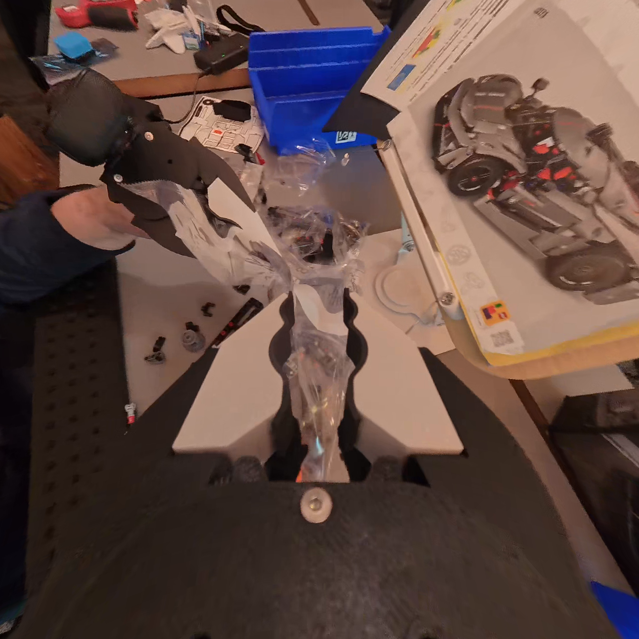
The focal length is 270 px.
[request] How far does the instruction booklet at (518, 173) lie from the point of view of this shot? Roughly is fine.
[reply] Roughly 21 cm
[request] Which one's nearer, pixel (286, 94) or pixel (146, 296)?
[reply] Pixel (146, 296)
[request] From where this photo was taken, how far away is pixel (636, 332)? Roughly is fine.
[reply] Roughly 16 cm
